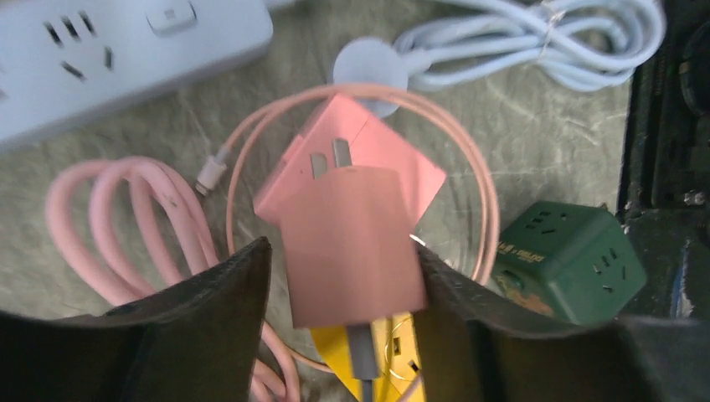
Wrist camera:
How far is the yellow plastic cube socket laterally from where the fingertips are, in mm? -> Left 4 mm
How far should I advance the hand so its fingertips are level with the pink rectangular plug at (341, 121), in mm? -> Approximately 32 mm
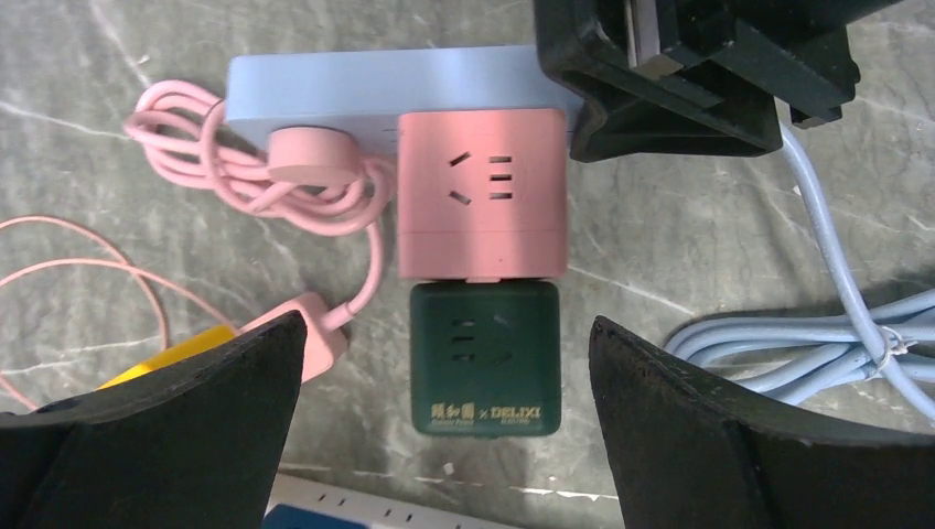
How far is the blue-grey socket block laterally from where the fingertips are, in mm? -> Left 40 mm
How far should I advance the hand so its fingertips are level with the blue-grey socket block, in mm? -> Approximately 82 mm
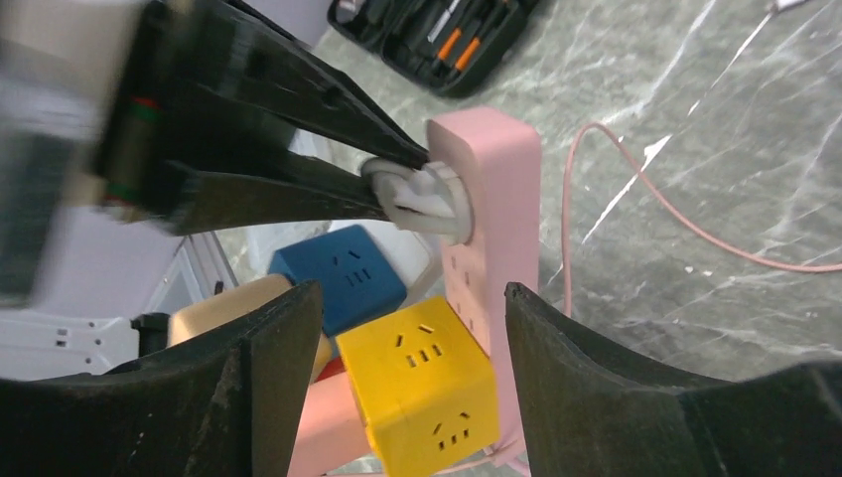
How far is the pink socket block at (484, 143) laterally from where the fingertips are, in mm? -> Right 24 mm
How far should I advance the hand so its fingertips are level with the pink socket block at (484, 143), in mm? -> Approximately 32 mm
